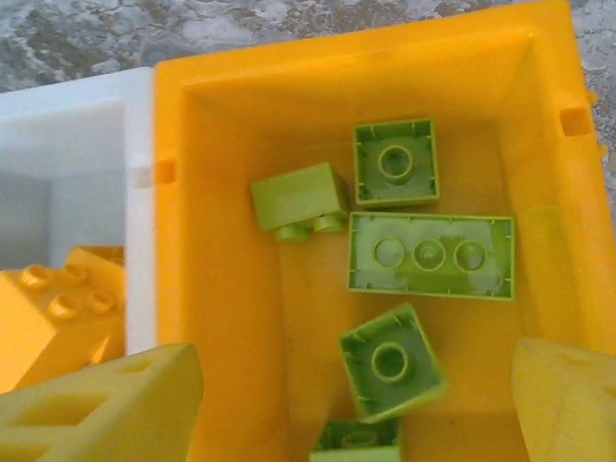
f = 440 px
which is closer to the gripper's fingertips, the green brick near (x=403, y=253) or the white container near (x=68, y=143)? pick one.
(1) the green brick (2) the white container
1
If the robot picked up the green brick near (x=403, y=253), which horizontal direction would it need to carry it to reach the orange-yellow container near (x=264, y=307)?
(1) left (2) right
1
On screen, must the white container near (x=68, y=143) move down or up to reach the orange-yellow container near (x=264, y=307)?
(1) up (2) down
2
